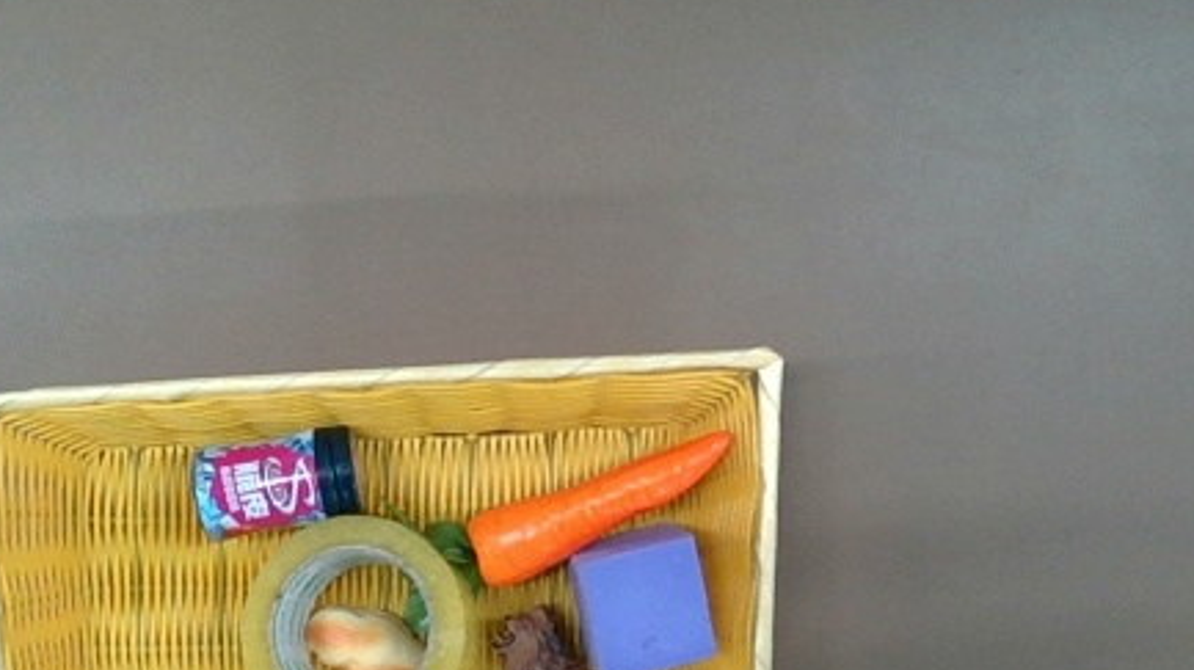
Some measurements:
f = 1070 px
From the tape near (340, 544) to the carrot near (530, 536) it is 9.5 centimeters.
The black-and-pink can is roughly 4.2 centimeters across.
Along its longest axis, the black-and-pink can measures 7.7 centimeters.
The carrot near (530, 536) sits 54.0 centimeters from the camera.
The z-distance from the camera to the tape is 52.2 centimeters.
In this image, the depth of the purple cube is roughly 52.4 centimeters.
